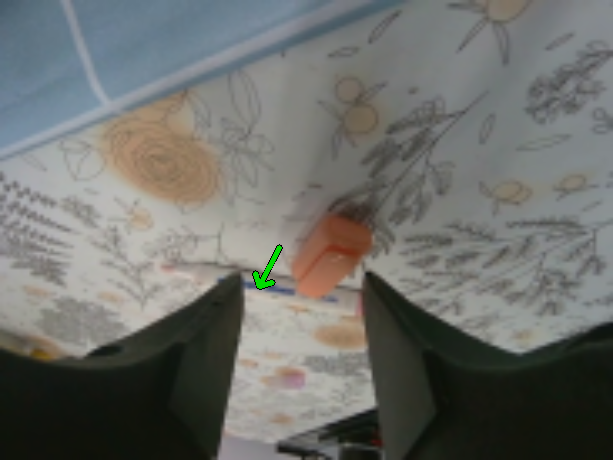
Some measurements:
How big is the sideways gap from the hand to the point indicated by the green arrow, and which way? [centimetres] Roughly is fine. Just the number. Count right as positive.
-2

